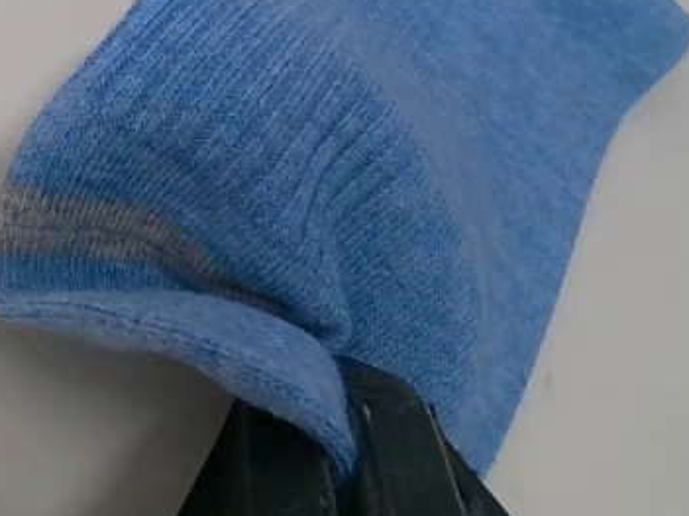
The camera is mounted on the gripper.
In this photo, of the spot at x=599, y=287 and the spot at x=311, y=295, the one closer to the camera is the spot at x=311, y=295.
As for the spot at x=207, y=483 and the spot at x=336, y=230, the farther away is the spot at x=336, y=230.
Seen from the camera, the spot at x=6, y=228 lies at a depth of 8.1 centimetres.
